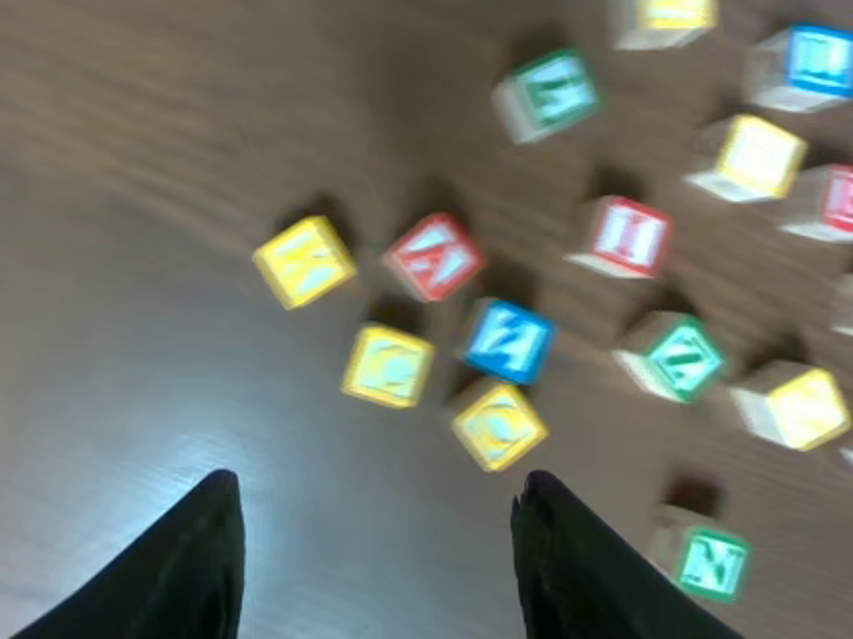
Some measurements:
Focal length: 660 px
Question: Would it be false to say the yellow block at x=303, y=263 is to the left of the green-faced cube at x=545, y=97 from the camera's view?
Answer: no

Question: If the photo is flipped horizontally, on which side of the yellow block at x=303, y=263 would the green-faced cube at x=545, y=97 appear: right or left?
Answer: left

